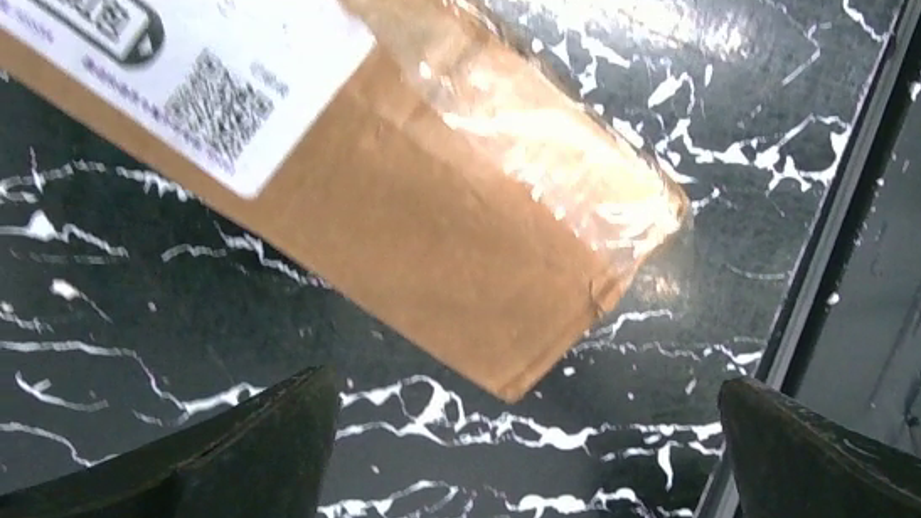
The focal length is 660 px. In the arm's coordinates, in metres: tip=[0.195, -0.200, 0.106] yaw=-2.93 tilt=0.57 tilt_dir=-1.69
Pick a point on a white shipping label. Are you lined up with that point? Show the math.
White shipping label: at (181, 4)
Spot straight below the gripper: (516, 351)
Gap right in the picture ≈ -0.067 m
Gap up in the picture ≈ 0.081 m
Picture right, in the arm's axes = (cos(yaw), sin(yaw)) = (cos(-2.93), sin(-2.93)) = (-0.978, -0.210)
Picture up, in the arm's axes = (-sin(yaw), cos(yaw)) = (0.210, -0.978)
Move = gap right × picture right + gap up × picture up = -0.067 × (-0.978, -0.210) + 0.081 × (0.210, -0.978) = (0.083, -0.065) m
Target = tip + move = (0.195, -0.200) + (0.083, -0.065) = (0.278, -0.265) m
Length of the move = √(0.083² + (-0.065)²) = 0.105 m
Lined up (within 0.02 m)? 0.105 ≥ 0.02, so no
